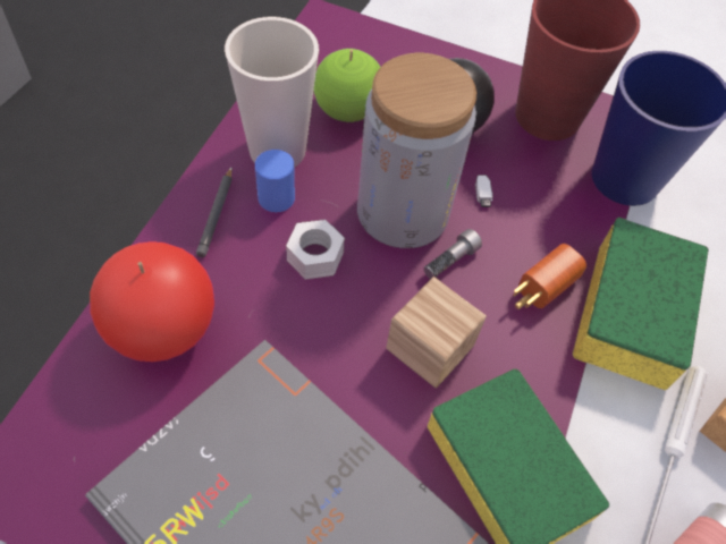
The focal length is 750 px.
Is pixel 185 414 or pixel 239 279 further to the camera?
pixel 239 279

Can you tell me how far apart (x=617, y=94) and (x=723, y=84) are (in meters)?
0.081

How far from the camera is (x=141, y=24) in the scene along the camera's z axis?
80.01 inches

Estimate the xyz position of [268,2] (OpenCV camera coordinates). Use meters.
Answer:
(-0.268, -0.762, 2.111)

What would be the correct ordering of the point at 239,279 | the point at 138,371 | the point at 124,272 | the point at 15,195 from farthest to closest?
the point at 15,195
the point at 239,279
the point at 138,371
the point at 124,272

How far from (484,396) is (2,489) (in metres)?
0.316

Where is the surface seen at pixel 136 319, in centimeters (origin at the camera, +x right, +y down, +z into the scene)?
(-14.3, 3.0, 47.3)

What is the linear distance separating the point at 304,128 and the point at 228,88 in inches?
55.19

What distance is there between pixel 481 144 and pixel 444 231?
0.104 metres

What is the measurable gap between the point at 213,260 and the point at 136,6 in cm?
173.9

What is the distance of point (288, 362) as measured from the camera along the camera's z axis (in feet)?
1.721

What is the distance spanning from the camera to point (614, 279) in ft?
1.774

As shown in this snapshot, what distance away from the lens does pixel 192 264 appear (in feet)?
1.641

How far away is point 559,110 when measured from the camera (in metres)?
0.629

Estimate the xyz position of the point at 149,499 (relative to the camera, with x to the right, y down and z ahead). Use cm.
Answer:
(-13.4, 14.3, 46.8)

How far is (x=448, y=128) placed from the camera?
48.3cm

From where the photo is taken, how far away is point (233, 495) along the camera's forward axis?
0.472 meters

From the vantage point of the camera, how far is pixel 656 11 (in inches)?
30.51

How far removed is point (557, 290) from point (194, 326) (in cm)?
26.5

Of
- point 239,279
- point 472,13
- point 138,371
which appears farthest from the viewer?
point 472,13

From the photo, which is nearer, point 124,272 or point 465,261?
point 124,272

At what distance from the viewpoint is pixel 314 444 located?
49.3cm

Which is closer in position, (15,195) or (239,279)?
(239,279)
